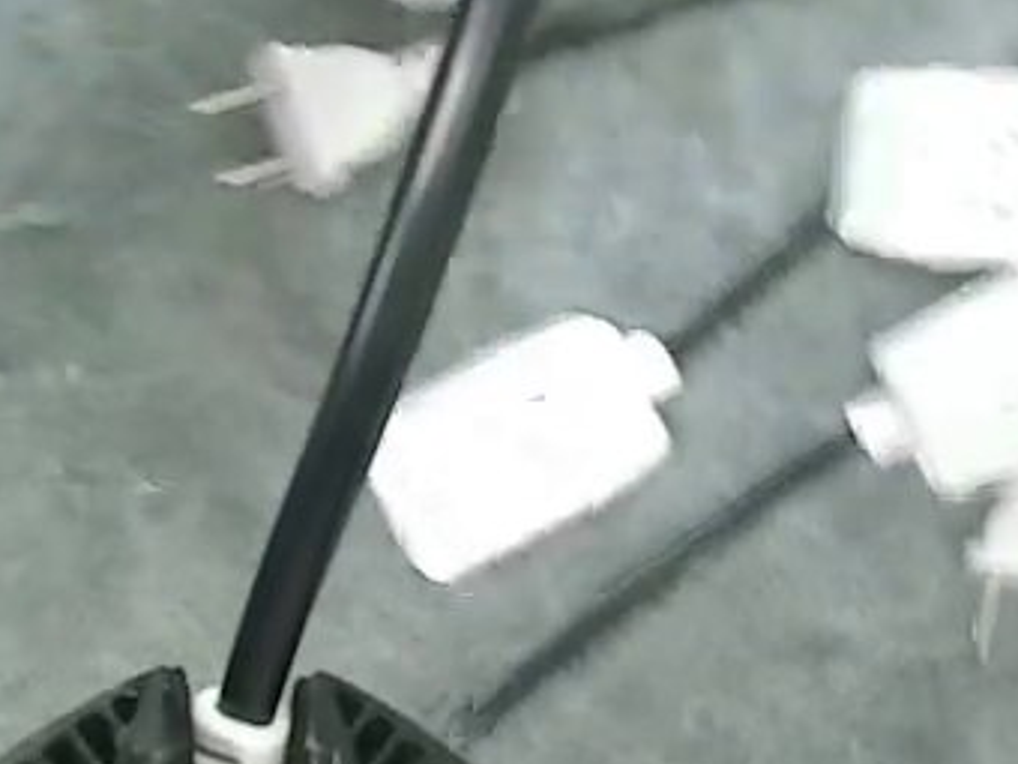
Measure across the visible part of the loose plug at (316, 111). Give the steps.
Real size ≈ 2.4 cm
Edge pixels: (315, 45), (318, 195)
Apparent size = √((318 − 315)² + (195 − 45)²) = 150 px
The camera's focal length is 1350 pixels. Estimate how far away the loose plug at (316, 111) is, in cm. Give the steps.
Depth = focal length × real size / apparent size = 1350 × 2.4 / 150 = 21.6 cm
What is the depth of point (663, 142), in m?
0.246
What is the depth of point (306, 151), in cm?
22.8
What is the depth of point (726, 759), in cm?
26.7
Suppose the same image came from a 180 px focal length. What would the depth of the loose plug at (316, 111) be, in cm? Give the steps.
Depth = focal length × real size / apparent size = 180 × 2.4 / 150 = 2.9 cm
